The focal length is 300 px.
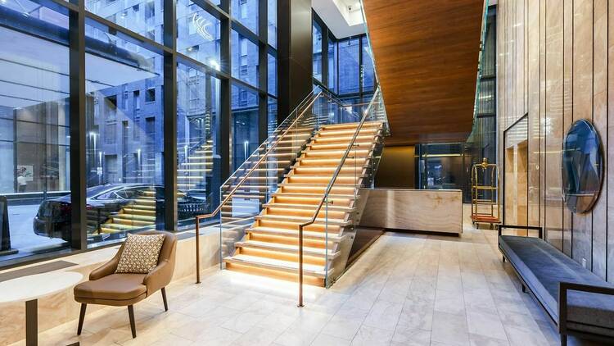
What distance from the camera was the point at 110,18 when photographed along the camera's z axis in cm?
446

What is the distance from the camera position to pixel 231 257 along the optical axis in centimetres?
496

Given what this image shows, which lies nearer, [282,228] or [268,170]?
[282,228]

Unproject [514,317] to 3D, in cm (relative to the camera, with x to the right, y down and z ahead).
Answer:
(221, 154, 323)

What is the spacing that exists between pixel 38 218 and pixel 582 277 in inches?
248

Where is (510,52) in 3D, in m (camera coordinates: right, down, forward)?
(5.05, -3.00, 7.52)

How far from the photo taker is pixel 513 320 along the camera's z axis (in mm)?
3174

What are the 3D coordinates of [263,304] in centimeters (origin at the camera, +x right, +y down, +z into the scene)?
(-52, 157, 361)

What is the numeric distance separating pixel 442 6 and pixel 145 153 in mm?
5048

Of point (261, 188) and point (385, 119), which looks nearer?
point (261, 188)

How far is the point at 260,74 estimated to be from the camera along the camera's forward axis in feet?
25.6

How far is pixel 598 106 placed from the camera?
10.8ft

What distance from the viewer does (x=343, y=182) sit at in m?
5.96

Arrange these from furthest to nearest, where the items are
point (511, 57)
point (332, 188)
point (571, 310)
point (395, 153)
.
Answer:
1. point (395, 153)
2. point (511, 57)
3. point (332, 188)
4. point (571, 310)

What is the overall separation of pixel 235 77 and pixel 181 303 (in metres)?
4.86

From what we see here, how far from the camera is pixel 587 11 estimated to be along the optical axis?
3543 millimetres

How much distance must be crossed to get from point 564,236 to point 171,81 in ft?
21.3

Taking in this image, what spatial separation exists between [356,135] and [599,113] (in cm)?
343

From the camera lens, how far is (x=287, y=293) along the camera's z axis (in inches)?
156

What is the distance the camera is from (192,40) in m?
5.94

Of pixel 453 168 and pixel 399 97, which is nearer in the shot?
pixel 399 97

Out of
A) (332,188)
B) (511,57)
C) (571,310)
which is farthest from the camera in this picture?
(511,57)

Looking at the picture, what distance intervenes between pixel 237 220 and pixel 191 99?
255 cm
